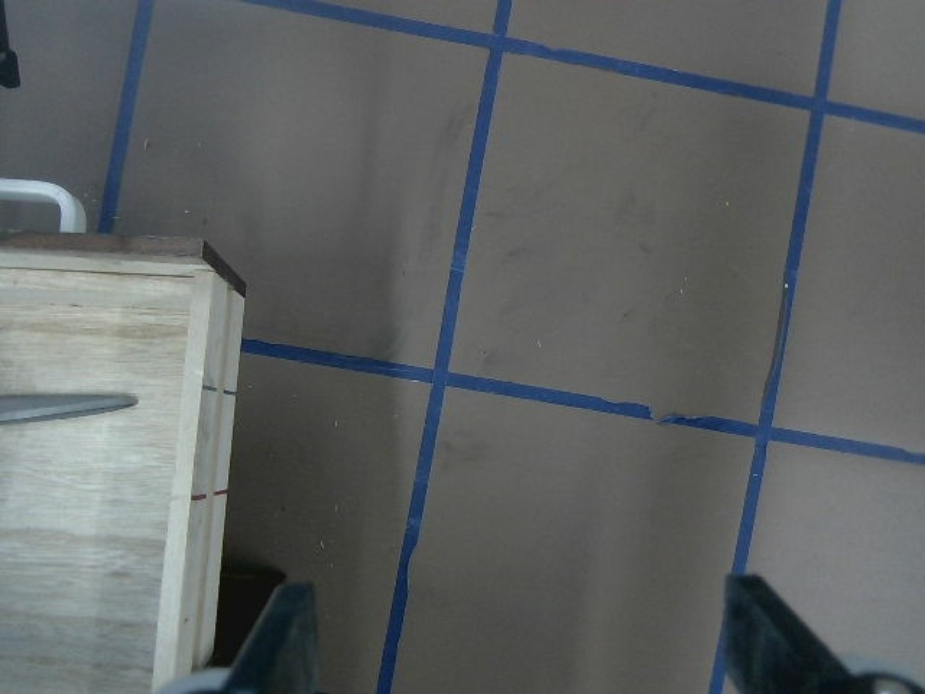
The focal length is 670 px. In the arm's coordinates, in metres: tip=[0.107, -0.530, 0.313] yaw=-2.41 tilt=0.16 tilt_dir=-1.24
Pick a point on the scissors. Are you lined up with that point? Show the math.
Scissors: pixel (18, 408)
Where the gripper would land: (460, 448)
Gap right in the image ≈ -0.236 m
Gap up in the image ≈ 0.039 m
Image right, in the arm's axes = (cos(yaw), sin(yaw)) = (cos(-2.41), sin(-2.41)) = (-0.744, -0.668)
Image up, in the arm's axes = (-sin(yaw), cos(yaw)) = (0.668, -0.744)
Move = gap right × image right + gap up × image up = -0.236 × (-0.744, -0.668) + 0.039 × (0.668, -0.744) = (0.202, 0.129) m
Target = tip + move = (0.107, -0.530) + (0.202, 0.129) = (0.309, -0.401) m
Distance to move = √(0.202² + 0.129²) = 0.240 m
Lined up (within 0.02 m)? 0.240 ≥ 0.02, so no
